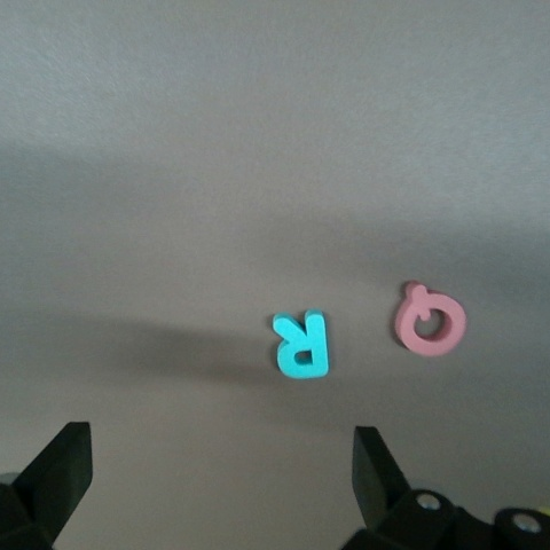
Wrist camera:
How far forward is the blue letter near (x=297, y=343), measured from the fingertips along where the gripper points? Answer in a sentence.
Along the tool axis, the blue letter near (x=297, y=343) sits beyond the tool tip by 5.8 cm.

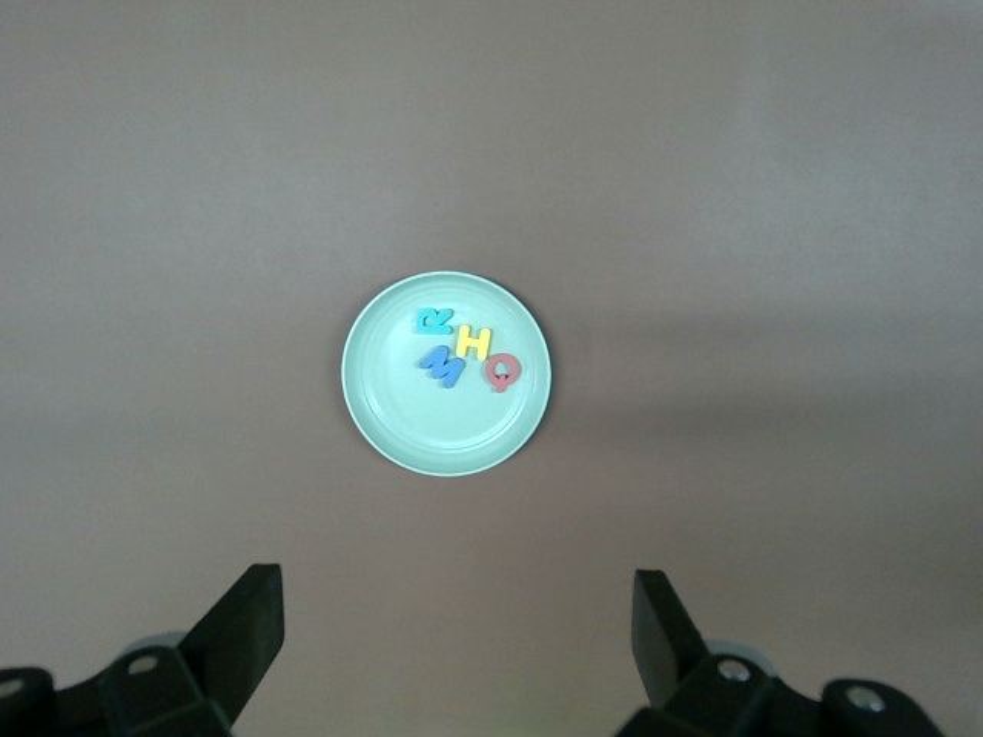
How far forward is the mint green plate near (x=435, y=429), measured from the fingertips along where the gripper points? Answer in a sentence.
Along the tool axis, the mint green plate near (x=435, y=429) sits beyond the tool tip by 43.3 cm.

